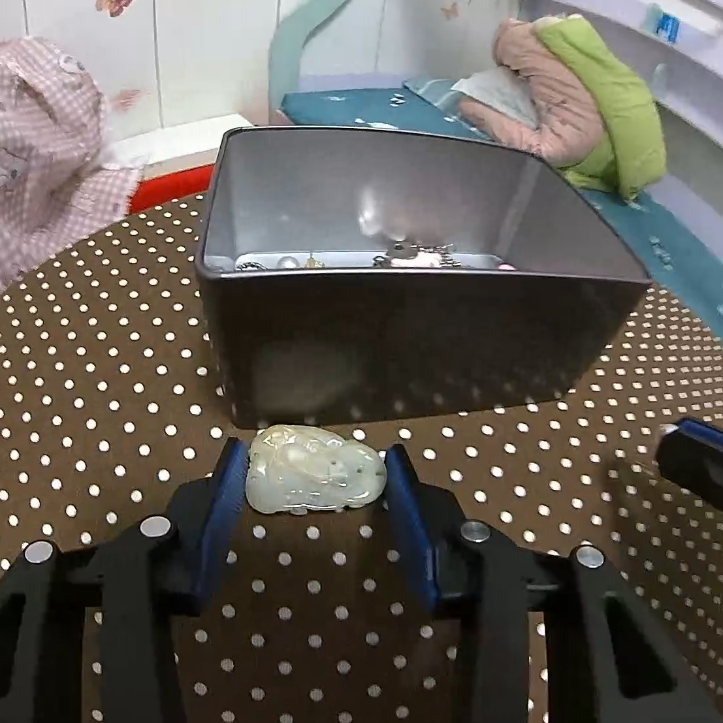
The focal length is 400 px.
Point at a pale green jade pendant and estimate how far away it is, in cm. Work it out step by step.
Location: (315, 469)
Edge pixels: (315, 427), (315, 511)
Apparent size = 511 - 427 = 84 px
Real size ≈ 2.6 cm
Depth = focal length · real size / apparent size = 400 · 2.6 / 84 = 12.4 cm
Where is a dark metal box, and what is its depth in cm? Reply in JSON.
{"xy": [413, 337], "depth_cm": 10.4}
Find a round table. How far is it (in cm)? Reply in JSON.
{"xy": [54, 403], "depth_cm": 13.5}
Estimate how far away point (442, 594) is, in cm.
6.1
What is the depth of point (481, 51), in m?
1.266
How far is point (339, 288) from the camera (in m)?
0.088
